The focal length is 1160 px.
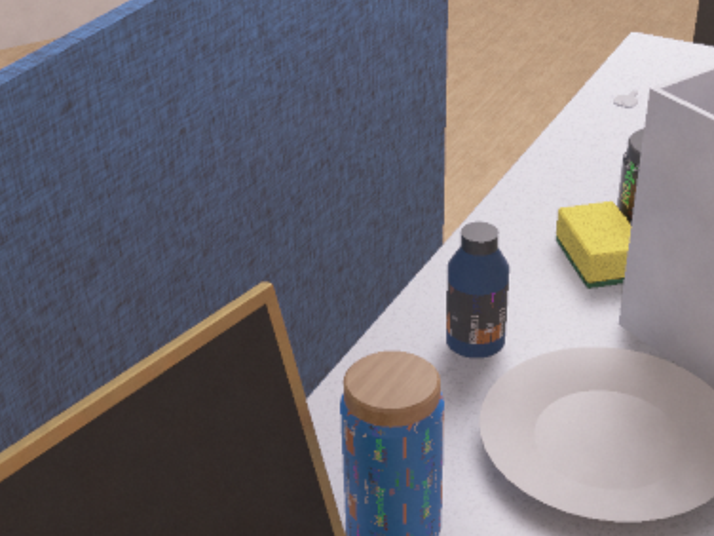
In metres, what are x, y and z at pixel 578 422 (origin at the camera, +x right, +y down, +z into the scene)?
(0.170, 0.119, 0.880)

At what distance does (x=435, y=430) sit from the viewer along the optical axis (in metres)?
0.72

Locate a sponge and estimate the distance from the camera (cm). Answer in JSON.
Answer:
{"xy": [595, 242], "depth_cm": 103.1}

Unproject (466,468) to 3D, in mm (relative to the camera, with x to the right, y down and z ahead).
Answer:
(81, 148, 848)

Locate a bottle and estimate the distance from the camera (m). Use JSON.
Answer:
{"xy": [477, 293], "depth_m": 0.919}

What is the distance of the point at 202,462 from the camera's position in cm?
65.1

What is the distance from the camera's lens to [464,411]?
0.90 metres

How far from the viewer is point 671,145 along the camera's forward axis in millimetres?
866

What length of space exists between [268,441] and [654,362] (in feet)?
1.23

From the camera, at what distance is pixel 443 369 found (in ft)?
3.10

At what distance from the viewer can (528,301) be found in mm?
1021

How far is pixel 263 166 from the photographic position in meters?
1.30

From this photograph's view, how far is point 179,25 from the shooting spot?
1.11 meters
